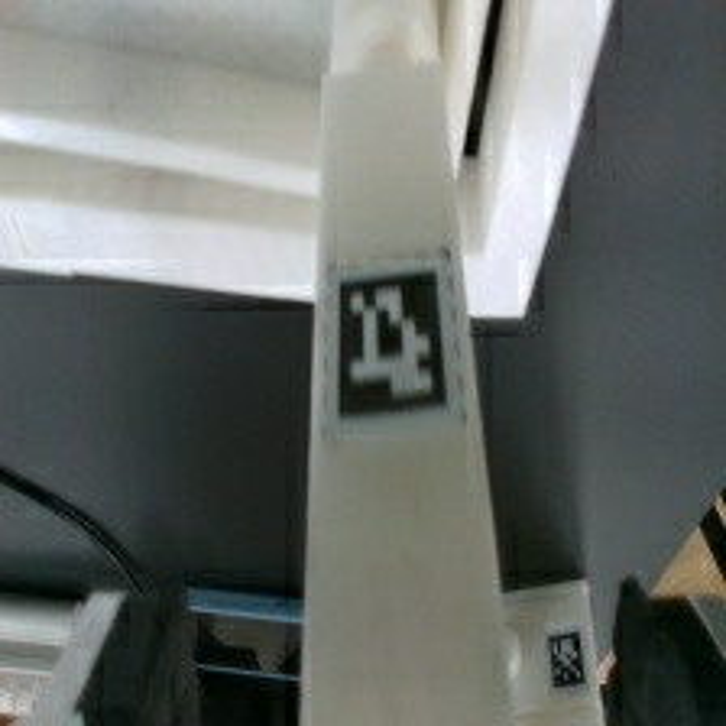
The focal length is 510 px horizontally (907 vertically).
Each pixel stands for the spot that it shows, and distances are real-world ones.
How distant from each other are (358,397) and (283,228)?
0.094 m

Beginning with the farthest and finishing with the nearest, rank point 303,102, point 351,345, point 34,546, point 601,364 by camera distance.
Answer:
point 34,546, point 601,364, point 303,102, point 351,345

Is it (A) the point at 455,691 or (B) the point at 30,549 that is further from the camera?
(B) the point at 30,549

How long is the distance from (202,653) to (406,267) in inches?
15.90

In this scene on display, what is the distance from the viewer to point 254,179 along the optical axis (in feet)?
0.553

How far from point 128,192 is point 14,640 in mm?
336

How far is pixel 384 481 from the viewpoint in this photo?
0.088 meters

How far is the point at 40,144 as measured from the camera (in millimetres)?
167

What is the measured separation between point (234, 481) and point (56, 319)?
11.1 cm

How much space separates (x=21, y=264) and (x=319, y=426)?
16.0 centimetres

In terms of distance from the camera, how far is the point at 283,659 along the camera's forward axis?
45.0 centimetres

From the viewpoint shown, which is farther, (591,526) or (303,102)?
(591,526)

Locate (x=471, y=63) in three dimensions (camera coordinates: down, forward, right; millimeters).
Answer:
(-49, 152, 31)

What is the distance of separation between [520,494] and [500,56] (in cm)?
18.8

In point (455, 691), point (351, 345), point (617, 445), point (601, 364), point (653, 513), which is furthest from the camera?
point (653, 513)

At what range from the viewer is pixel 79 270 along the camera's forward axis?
193 mm

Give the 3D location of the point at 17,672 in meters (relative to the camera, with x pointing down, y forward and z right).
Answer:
(0.139, 0.401, -0.275)

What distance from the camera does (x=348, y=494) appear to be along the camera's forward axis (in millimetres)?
87

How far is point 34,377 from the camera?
0.277 meters

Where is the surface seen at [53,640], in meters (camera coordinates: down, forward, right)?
(0.125, 0.402, -0.247)

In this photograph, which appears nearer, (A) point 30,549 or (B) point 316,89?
(B) point 316,89

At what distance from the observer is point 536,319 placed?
0.794 ft

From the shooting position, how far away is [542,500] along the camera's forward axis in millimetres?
317
